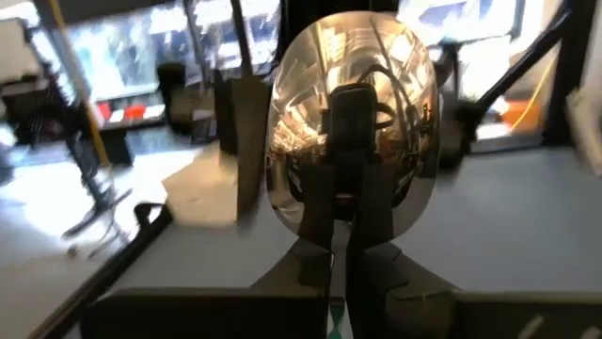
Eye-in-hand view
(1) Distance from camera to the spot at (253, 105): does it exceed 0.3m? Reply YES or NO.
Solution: NO.
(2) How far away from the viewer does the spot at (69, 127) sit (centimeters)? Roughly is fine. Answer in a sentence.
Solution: The range from the camera to the spot at (69, 127) is 196cm.
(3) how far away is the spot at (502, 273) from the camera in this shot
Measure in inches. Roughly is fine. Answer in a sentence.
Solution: Measured from the camera, the spot at (502, 273) is 13in away.
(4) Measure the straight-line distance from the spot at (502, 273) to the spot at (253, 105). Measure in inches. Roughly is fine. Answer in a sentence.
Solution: The 3D distance between the spot at (502, 273) and the spot at (253, 105) comes to 13in.
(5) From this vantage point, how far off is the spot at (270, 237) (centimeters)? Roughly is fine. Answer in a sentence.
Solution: The spot at (270, 237) has a depth from the camera of 46cm.
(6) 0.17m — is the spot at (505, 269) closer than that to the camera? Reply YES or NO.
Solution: NO.
